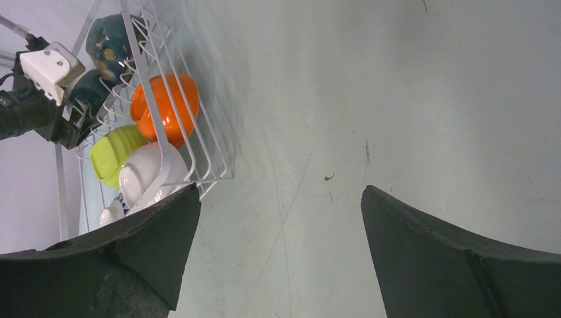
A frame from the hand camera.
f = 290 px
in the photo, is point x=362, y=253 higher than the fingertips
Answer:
No.
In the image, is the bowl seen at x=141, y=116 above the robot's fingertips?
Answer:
Yes.
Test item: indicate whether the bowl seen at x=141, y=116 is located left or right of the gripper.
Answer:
Compared with the jaws, the bowl seen at x=141, y=116 is off to the left.
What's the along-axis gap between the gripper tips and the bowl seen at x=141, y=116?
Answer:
The gripper's remaining advance to be level with the bowl seen at x=141, y=116 is 211 mm.
